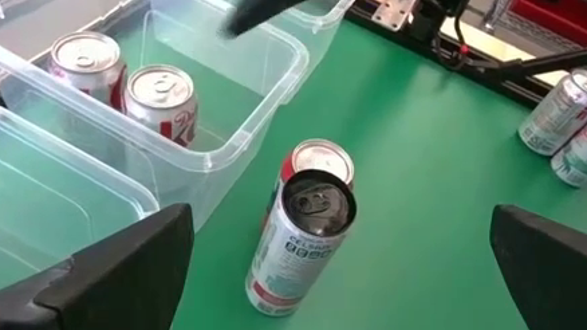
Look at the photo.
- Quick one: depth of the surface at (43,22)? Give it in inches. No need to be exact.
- The surface at (43,22) sits 16 in from the camera.
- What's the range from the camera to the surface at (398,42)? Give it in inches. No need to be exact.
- The distance from the camera to the surface at (398,42) is 29 in.
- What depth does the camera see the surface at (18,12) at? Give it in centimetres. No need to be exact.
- The distance between the lens and the surface at (18,12) is 38 cm.
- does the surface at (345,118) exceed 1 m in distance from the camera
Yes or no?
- no
